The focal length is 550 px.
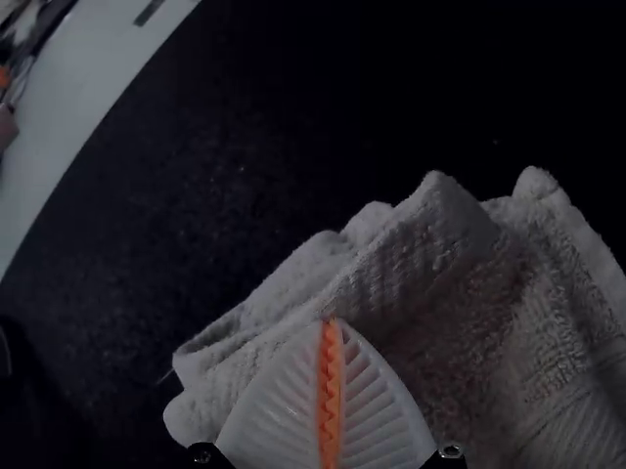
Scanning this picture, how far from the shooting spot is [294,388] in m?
0.115

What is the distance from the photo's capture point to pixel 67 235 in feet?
1.157

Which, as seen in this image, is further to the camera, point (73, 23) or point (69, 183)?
point (73, 23)

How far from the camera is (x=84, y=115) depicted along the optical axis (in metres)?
0.465

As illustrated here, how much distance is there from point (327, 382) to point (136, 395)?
15.3 centimetres

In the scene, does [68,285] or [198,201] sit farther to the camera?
[68,285]

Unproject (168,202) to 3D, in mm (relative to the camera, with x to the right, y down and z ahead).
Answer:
(-82, -23, 282)

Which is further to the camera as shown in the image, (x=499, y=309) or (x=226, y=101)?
(x=226, y=101)

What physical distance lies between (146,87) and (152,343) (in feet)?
0.735

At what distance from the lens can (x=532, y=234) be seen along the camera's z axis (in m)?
0.137

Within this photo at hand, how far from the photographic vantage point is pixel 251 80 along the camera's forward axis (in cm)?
28.7

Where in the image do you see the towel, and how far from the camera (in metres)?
(509,333), 0.131 metres

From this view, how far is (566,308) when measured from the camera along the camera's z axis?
124 millimetres

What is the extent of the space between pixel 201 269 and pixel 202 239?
0.016 metres

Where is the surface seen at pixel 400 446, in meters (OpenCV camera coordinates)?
(0.016, 0.041, 0.103)

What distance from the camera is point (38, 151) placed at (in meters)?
0.525

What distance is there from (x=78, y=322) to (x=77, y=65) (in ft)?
1.451

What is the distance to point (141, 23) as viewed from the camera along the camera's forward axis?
0.509 m
